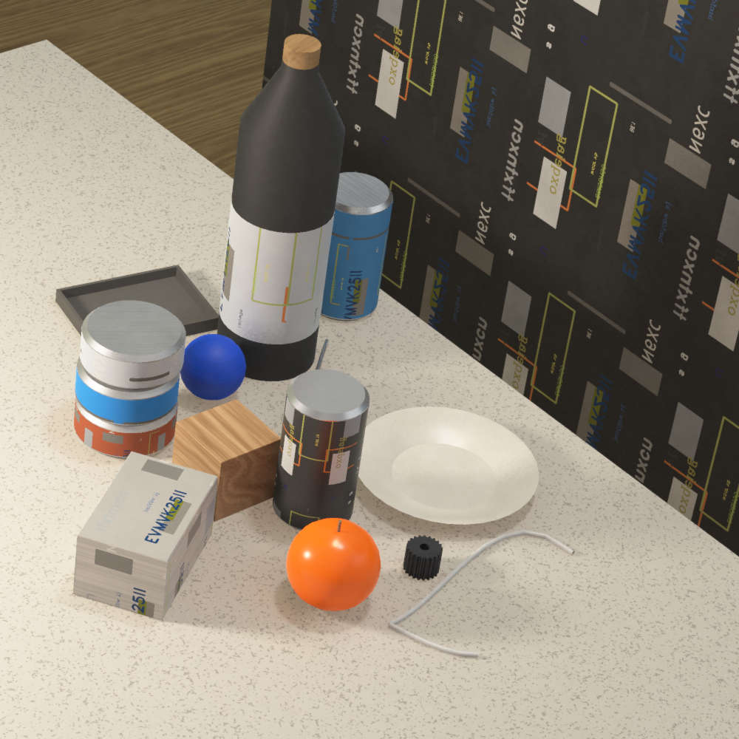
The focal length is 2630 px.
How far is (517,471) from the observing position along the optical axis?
2.207 metres

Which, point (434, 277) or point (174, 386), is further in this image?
point (434, 277)

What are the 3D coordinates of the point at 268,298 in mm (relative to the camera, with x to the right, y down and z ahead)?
(-86, -61, 2235)

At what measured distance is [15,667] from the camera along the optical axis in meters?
1.961

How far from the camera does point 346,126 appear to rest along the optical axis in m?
2.907

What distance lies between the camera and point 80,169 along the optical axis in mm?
2524

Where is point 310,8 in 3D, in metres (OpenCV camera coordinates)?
(-0.065, -0.396, 2.888)

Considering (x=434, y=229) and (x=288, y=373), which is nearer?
(x=288, y=373)

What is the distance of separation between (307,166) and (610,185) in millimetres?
540

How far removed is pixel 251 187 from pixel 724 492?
0.695m

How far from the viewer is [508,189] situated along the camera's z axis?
107.65 inches

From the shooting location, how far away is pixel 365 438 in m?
2.212

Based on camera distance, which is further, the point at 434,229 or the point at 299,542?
the point at 434,229

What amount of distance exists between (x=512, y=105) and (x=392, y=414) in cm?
55.6

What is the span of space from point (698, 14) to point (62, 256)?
63.1 cm

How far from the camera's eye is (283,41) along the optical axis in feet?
9.655

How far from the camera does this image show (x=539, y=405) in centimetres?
280.8

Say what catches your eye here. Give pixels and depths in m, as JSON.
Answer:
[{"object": "bottle", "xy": [282, 217], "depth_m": 2.187}, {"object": "gear", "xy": [423, 557], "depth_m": 2.085}]
